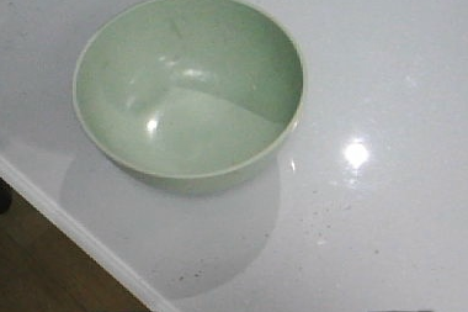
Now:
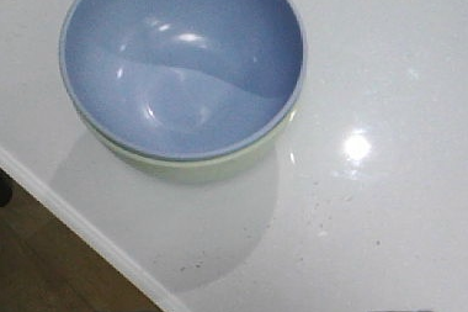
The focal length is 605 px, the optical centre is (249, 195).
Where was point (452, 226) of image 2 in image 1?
[451, 235]
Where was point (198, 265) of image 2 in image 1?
[197, 274]
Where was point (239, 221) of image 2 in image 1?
[238, 230]
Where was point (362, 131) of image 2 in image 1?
[361, 140]
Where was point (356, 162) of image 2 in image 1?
[355, 170]
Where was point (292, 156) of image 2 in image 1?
[293, 165]
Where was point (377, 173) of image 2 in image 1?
[376, 182]
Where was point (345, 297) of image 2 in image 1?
[344, 307]
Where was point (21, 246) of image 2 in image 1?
[20, 253]
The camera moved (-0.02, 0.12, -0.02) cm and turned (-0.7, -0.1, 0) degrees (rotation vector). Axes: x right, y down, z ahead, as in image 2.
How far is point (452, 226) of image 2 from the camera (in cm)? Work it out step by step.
In image 1: (451, 235)
Lens distortion: small
Without the rotation = (451, 235) rotated by (0.7, 0.1, 0) degrees = (452, 228)
Shift in y = 228 - 226 = 2 px, too small to triangulate
Estimated depth ≈ 36.5 cm
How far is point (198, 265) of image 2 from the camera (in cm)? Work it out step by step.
In image 1: (197, 274)
Lens distortion: small
Without the rotation = (197, 274) rotated by (0.7, 0.1, 0) degrees = (198, 266)
Shift in y = 266 - 265 = 1 px, too small to triangulate
Estimated depth ≈ 35.1 cm
